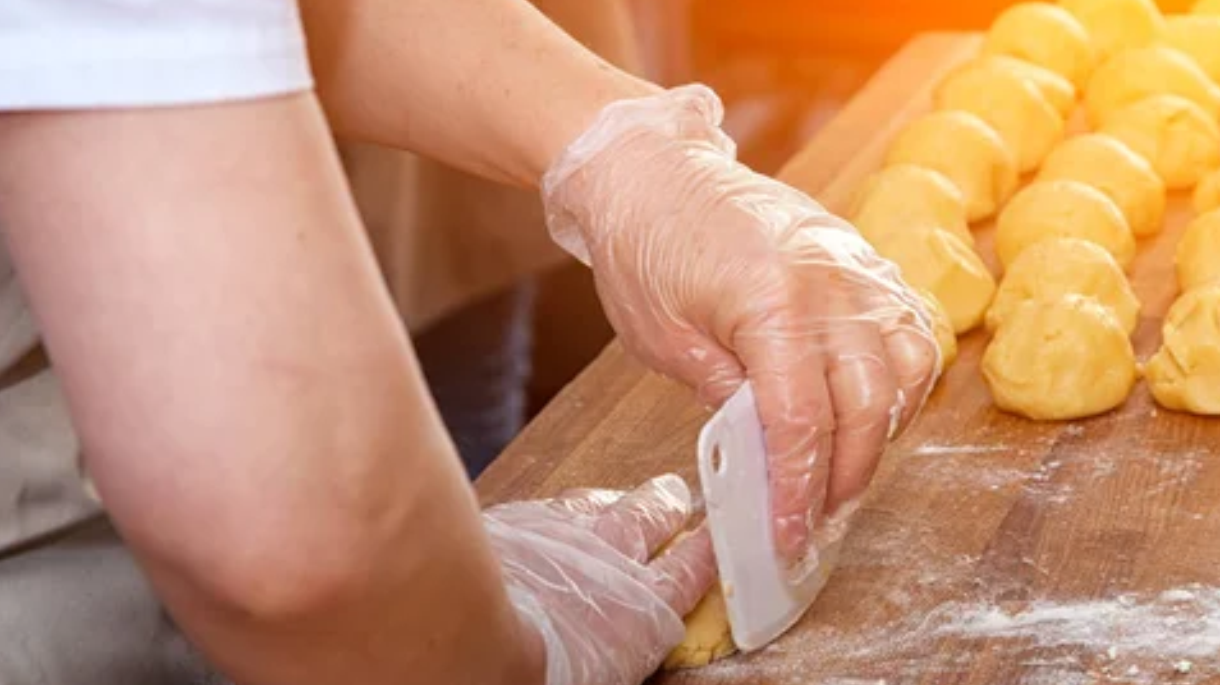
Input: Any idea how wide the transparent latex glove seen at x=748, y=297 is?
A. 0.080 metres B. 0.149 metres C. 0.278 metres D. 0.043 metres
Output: A
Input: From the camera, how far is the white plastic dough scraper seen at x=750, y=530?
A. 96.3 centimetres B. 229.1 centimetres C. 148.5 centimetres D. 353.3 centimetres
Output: A
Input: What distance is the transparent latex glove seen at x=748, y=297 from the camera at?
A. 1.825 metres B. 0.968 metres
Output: B
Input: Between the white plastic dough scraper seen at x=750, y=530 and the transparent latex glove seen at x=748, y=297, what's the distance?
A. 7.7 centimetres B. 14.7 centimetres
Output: A
